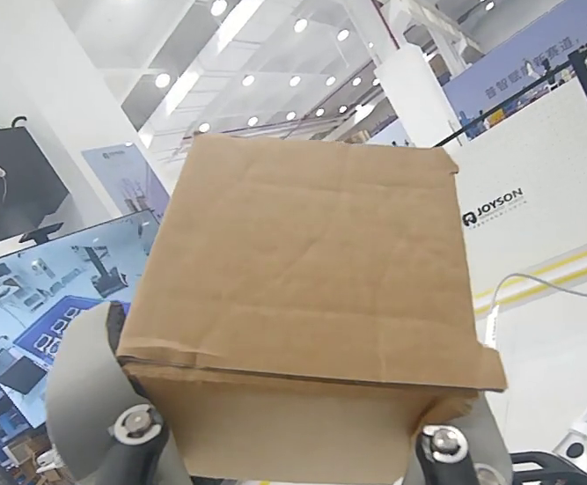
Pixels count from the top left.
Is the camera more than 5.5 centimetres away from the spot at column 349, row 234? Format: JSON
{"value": true}
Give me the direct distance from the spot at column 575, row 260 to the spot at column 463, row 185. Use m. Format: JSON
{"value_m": 0.932}
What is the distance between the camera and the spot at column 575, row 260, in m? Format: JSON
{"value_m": 2.802}
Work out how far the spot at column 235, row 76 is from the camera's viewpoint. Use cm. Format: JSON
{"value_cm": 778.7}
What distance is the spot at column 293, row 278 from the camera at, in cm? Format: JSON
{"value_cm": 10.0}
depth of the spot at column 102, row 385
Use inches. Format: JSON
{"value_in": 3.3}
